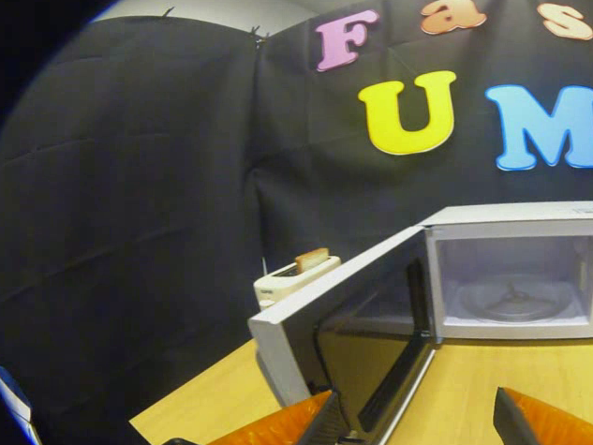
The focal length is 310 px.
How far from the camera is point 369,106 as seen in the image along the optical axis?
92.2cm

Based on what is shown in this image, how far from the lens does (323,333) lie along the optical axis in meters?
0.206

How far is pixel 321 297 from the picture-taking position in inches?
8.44

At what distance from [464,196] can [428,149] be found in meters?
0.192

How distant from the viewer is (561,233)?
0.295 m

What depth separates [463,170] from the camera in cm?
75.6

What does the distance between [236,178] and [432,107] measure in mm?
680

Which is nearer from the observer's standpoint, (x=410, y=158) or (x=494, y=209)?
(x=494, y=209)

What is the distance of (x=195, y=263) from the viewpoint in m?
0.922

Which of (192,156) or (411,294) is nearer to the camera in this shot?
(411,294)

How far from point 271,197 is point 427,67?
28.24 inches

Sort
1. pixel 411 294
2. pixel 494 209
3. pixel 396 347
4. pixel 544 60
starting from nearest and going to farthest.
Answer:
1. pixel 396 347
2. pixel 411 294
3. pixel 494 209
4. pixel 544 60

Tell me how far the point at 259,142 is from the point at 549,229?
1006 millimetres

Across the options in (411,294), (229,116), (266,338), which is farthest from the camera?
(229,116)

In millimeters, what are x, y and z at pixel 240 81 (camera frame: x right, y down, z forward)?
(-279, -625, 1083)

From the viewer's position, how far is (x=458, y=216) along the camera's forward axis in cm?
45.5

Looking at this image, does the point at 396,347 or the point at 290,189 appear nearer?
the point at 396,347

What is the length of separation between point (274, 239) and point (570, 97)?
3.590 ft

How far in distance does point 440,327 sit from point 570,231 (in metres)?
0.279

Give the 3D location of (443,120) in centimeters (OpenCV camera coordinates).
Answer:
(39.0, -36.1, 78.3)

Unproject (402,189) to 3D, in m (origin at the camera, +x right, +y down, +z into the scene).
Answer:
(0.303, -0.116, 0.864)

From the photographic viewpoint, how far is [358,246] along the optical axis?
950 mm

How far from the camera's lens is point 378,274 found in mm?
297
